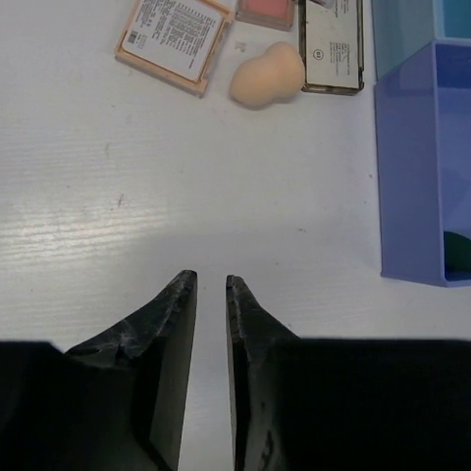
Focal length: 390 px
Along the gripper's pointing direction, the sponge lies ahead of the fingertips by 18.2 cm.
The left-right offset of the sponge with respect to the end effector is 3.4 cm right.
